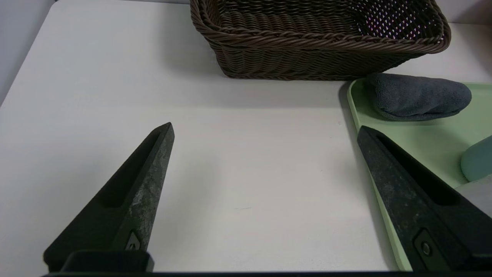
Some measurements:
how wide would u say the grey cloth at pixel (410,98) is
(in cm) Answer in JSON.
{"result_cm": 5.7}
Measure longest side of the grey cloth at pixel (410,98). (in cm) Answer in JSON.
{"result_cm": 12.4}
